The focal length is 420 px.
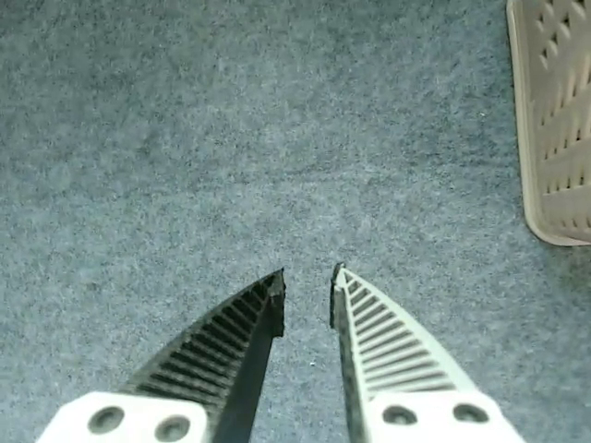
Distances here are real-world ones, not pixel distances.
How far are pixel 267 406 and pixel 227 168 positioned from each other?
159mm

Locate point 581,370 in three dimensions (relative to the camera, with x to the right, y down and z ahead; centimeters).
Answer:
(15.0, 7.8, 21.8)

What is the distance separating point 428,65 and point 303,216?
4.52 inches

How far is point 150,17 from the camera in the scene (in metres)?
0.298

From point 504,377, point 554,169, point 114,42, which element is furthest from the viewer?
point 114,42

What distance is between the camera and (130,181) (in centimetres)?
30.4

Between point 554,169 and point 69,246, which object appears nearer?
point 554,169

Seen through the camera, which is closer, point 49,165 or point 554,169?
point 554,169

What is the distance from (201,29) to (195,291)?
180 mm

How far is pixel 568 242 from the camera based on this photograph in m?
0.218

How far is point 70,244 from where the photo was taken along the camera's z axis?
0.322 metres

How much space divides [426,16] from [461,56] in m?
0.032

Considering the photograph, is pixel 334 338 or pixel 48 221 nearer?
pixel 334 338

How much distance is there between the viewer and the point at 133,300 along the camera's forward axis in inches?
12.01

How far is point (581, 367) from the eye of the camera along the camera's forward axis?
218 millimetres

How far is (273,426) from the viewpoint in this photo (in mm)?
271

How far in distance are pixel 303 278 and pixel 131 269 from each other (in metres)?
0.131

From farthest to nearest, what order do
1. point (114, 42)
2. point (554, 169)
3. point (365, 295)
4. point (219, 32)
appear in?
1. point (114, 42)
2. point (219, 32)
3. point (554, 169)
4. point (365, 295)

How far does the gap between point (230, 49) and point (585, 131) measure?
213 mm

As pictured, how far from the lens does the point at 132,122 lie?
0.995 feet

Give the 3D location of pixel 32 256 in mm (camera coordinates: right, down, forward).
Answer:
(-209, 27, 334)

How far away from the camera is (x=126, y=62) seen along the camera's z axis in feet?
0.999

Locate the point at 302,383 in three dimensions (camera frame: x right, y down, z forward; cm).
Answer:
(0.5, 10.2, 26.5)
